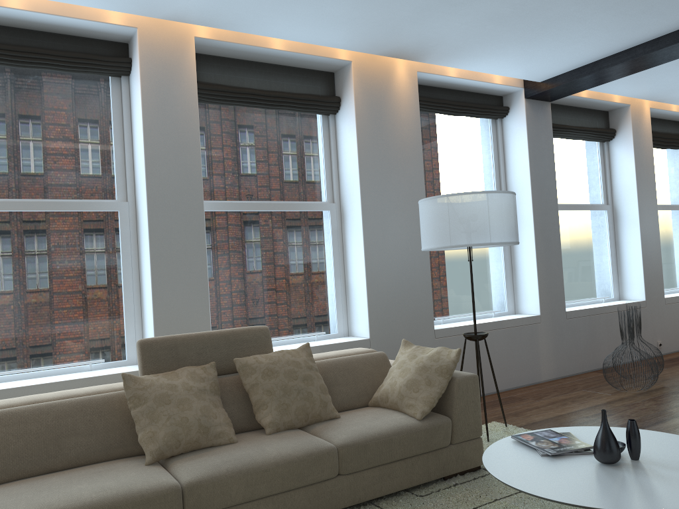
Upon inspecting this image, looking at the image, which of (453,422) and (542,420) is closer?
(453,422)

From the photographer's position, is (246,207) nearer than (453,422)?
No

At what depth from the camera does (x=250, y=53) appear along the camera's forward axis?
4610 mm

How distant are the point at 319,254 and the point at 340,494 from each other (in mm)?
2413

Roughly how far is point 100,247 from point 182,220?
0.61 metres

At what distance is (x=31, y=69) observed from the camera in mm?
4007

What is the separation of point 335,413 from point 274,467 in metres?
0.69

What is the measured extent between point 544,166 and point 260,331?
12.7 ft

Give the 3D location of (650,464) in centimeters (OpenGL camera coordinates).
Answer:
(123, -83, -233)

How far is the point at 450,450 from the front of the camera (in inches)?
132

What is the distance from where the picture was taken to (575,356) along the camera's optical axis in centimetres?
620

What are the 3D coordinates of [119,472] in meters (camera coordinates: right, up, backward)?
(-1.01, -1.00, -2.69)

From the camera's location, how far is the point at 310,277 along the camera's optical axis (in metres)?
4.99

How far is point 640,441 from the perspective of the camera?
2375mm

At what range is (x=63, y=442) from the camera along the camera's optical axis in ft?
9.25

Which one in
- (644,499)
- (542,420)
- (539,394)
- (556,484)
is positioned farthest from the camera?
(539,394)

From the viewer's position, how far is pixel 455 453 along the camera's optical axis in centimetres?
337

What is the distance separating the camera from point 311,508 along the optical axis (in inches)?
113

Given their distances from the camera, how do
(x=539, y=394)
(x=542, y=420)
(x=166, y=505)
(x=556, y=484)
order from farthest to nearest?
(x=539, y=394) → (x=542, y=420) → (x=166, y=505) → (x=556, y=484)

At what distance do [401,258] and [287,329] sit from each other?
115 centimetres

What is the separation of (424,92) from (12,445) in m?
4.51

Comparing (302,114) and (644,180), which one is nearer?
(302,114)

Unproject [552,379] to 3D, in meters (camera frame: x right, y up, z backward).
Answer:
(2.18, -1.28, -6.02)
